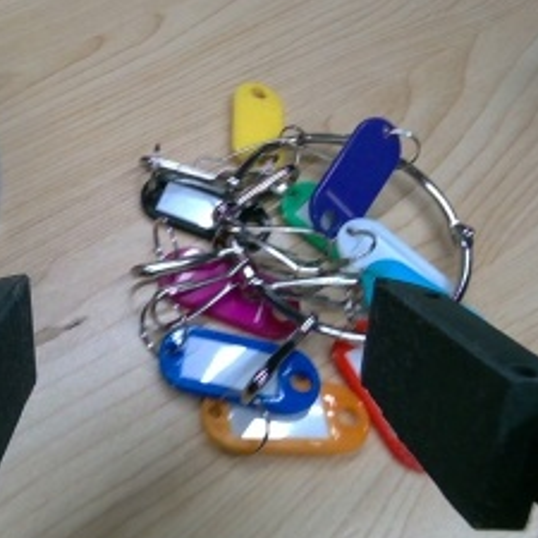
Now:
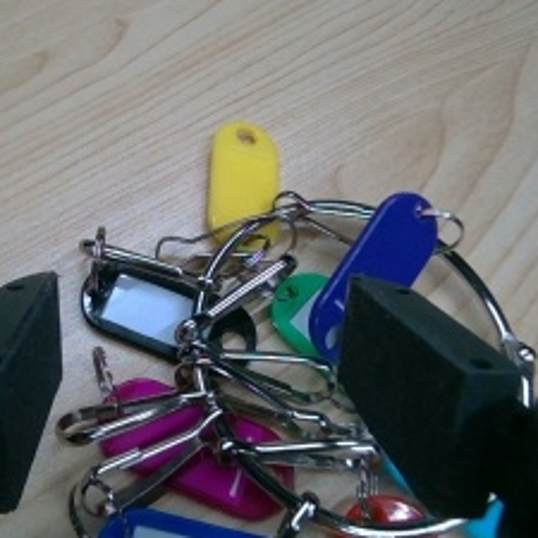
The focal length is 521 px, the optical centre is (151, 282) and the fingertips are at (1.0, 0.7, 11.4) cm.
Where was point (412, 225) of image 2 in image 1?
[381, 143]
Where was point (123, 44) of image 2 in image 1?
[161, 30]
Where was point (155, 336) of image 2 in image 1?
[196, 222]
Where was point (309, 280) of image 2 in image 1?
[308, 187]
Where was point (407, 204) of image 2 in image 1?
[376, 127]
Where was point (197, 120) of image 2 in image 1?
[221, 83]
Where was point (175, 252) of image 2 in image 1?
[208, 170]
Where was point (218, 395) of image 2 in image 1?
[245, 252]
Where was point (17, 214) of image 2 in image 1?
[89, 144]
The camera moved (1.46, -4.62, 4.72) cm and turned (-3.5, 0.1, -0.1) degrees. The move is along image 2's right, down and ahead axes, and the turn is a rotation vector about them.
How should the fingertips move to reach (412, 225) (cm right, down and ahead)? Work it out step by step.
In image 1: (381, 143)
Lens distortion: small
Without the rotation = (381, 143) rotated by (3.5, -0.1, 0.1) degrees = (384, 109)
Disparity in y = 109 − 225 = -116 px
Pixels from centre = 109 − 282 = -173 px
Depth = (focal length × move down − pixels from centre × move ahead) / disparity = (521 × (-4.62) − (-173) × 4.72) / (-116) = (-2407.02 − (-816.56)) / (-116) = -1590.46 / (-116) = 13.7 cm
Right of the camera = (x − centre x) × depth / focal length = (412 − 151) × 13.7 / 521 = 6.9 cm
Down from the camera = (y − centre y) × depth / focal length = (225 − 282) × 13.7 / 521 = -1.5 cm
From the fingertips = (right, down, depth) − fingertips = (6.9, -1.5, 13.7) − (1.0, 0.7, 11.4) = (5.9, -2.2, 2.3) cm
Would closing now pinch that exact spot? no
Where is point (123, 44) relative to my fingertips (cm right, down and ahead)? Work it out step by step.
In image 1: (161, 30)
Lens distortion: small
Without the rotation = (161, 30) rotated by (3.5, -0.1, 0.1) degrees = (161, -10)
Disparity in y = -10 − 44 = -54 px
Pixels from centre = -10 − 282 = -292 px
Depth = (focal length × move down − pixels from centre × move ahead) / disparity = (521 × (-4.62) − (-292) × 4.72) / (-54) = (-2407.02 − (-1378.24)) / (-54) = -1028.78 / (-54) = 19.1 cm
Right of the camera = (x − centre x) × depth / focal length = (123 − 151) × 19.1 / 521 = -1.0 cm
Down from the camera = (y − centre y) × depth / focal length = (44 − 282) × 19.1 / 521 = -8.7 cm
From the fingertips = (right, down, depth) − fingertips = (-1.0, -8.7, 19.1) − (1.0, 0.7, 11.4) = (-2.0, -9.4, 7.7) cm
Would closing now pinch that exact spot? no
